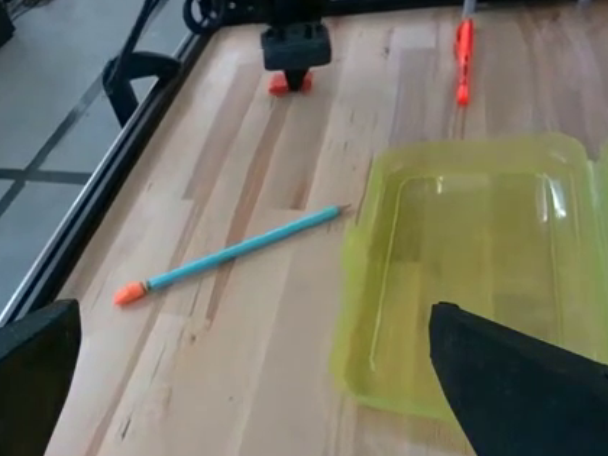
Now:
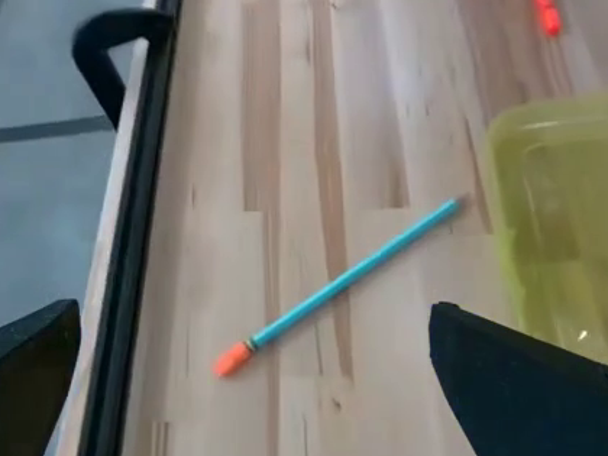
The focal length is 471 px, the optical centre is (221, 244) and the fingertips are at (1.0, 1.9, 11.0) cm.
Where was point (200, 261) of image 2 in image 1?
[136, 228]
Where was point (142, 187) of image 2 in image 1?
[113, 175]
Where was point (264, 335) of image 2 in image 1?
[158, 280]
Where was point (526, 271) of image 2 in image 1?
[372, 266]
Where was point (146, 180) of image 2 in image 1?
[119, 171]
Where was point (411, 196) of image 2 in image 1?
[308, 203]
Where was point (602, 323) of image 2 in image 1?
[418, 311]
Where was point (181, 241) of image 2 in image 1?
[128, 214]
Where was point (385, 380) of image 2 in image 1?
[235, 326]
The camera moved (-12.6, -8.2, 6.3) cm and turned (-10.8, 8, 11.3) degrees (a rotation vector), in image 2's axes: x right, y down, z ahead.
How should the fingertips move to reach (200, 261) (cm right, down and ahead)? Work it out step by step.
Same point in image 1: (136, 228)
Lens distortion: small
With the camera's turn undone = (136, 228) rotated by (10.8, -8, -11.3) degrees = (53, 161)
Disparity in x = 53 - 200 = -147 px
Pixels from centre = 53 - 221 = -168 px
Depth = (focal length * move right - pixels from centre * move ahead) / disparity = (471 * (-12.6) - (-168) * 6.3) / (-147) = (-5934.6 - (-1058.4)) / (-147) = -4876.2 / (-147) = 33.2 cm
Right of the camera = (x - centre x) * depth / focal length = (200 - 221) * 33.2 / 471 = -1.5 cm
Down from the camera = (y - centre y) * depth / focal length = (261 - 244) * 33.2 / 471 = 1.2 cm
From the fingertips = (right, down, depth) - fingertips = (-1.5, 1.2, 33.2) - (1.0, 1.9, 11.0) = (-2.5, -0.7, 22.2) cm
Between the fingers? no
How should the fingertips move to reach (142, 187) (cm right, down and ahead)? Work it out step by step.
Same point in image 1: (113, 175)
Lens distortion: small
With the camera's turn undone = (113, 175) rotated by (10.8, -8, -11.3) degrees = (13, 108)
Disparity in x = 13 - 142 = -129 px
Pixels from centre = 13 - 221 = -208 px
Depth = (focal length * move right - pixels from centre * move ahead) / disparity = (471 * (-12.6) - (-208) * 6.3) / (-129) = (-5934.6 - (-1310.4)) / (-129) = -4624.2 / (-129) = 35.8 cm
Right of the camera = (x - centre x) * depth / focal length = (142 - 221) * 35.8 / 471 = -6.0 cm
Down from the camera = (y - centre y) * depth / focal length = (187 - 244) * 35.8 / 471 = -4.3 cm
From the fingertips = (right, down, depth) - fingertips = (-6.0, -4.3, 35.8) - (1.0, 1.9, 11.0) = (-7.0, -6.2, 24.8) cm
Between the fingers? no
